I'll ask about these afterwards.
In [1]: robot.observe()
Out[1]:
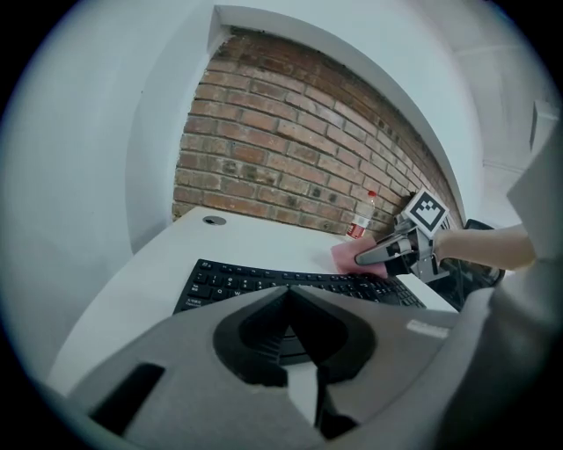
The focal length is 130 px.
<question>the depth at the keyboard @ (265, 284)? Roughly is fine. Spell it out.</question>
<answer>Seventeen centimetres.</answer>
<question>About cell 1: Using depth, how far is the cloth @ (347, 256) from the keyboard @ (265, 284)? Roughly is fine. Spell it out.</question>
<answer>Eighteen centimetres.</answer>
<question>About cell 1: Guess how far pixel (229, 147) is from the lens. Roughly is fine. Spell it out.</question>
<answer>Thirty-eight centimetres.</answer>
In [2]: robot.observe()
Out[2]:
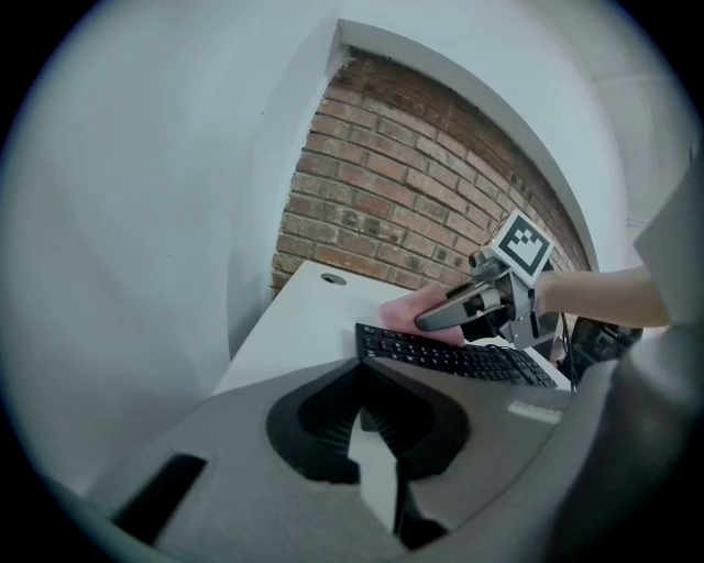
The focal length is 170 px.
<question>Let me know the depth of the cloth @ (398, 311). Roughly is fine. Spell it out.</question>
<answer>Twenty-two centimetres.</answer>
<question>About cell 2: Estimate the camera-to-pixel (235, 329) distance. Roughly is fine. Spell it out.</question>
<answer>Thirty-six centimetres.</answer>
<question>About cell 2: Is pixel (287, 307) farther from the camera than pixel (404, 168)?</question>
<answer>No.</answer>
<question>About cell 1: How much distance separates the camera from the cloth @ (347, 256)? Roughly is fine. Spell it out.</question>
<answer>Twenty-six centimetres.</answer>
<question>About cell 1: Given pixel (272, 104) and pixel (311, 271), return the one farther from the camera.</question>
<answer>Pixel (272, 104).</answer>
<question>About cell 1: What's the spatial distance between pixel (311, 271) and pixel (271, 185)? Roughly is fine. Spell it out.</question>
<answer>Thirty-two centimetres.</answer>
